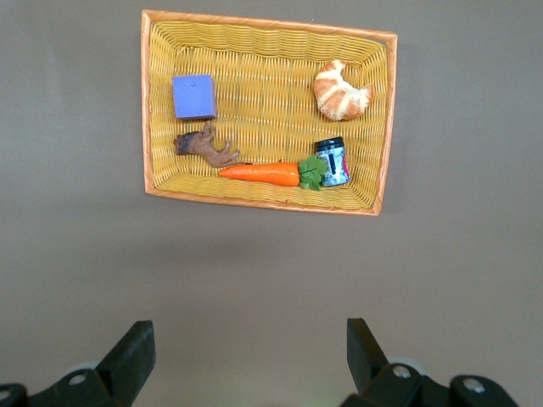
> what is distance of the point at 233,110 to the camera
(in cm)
About 57.5 centimeters.
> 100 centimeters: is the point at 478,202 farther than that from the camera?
No.
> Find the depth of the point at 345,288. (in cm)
About 62.6 centimeters.
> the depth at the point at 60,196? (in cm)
About 60.6 centimeters.
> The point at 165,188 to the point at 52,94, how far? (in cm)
About 27.6 centimeters.
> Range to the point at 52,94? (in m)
About 0.578 meters.
